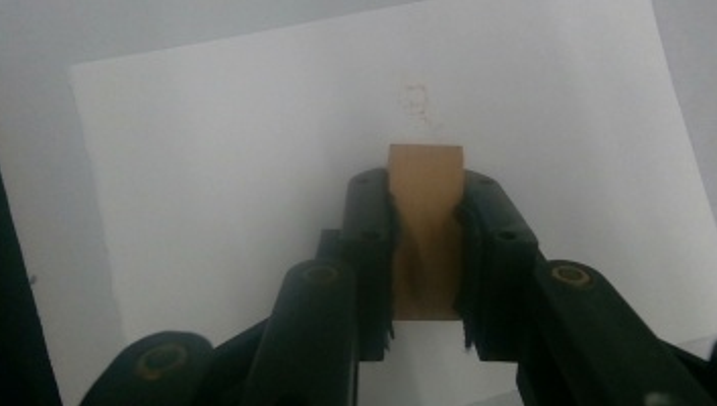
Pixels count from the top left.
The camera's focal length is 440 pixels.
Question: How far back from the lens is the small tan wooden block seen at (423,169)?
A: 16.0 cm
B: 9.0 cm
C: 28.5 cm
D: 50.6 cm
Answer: B

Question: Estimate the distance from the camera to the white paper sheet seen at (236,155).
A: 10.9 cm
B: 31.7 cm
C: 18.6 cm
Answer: A

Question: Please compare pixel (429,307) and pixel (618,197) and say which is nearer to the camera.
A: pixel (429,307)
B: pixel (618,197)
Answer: A

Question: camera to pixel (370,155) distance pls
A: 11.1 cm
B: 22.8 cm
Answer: A

